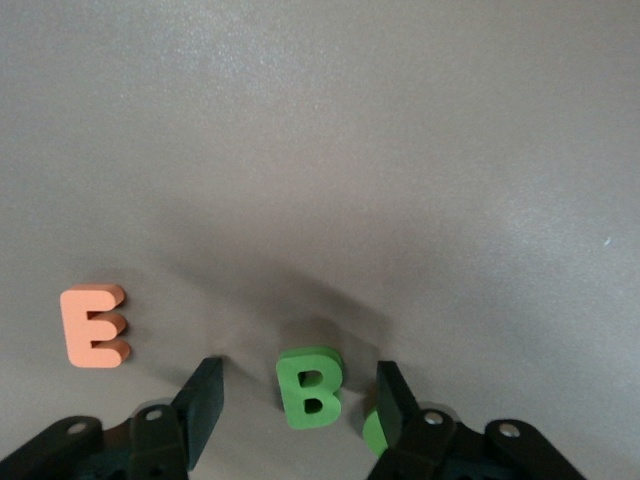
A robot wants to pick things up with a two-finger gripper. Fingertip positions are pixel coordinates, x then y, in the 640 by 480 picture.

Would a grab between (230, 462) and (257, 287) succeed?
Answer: No

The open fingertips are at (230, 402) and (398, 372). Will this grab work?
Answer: Yes

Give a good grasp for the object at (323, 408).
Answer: [[302, 443], [325, 319]]

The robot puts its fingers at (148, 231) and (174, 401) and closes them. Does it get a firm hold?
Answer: No

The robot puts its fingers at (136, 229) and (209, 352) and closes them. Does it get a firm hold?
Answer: No

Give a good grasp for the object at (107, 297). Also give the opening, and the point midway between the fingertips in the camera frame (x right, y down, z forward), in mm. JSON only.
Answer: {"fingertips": [[45, 322], [155, 324]], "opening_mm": 43, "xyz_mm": [-86, 31, 149]}

